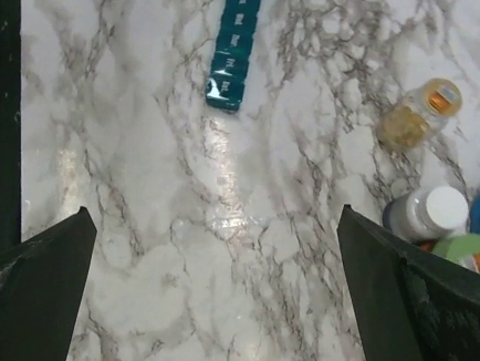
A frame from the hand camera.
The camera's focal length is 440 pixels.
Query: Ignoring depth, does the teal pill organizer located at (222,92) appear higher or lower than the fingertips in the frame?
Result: higher
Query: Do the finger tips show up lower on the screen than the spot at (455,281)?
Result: no
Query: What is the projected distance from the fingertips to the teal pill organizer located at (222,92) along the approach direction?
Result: about 27.5 cm
